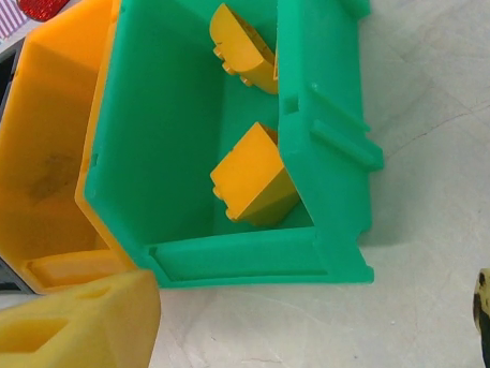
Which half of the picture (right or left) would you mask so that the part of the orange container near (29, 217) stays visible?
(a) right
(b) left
a
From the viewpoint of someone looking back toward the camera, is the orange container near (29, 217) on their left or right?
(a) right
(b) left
a
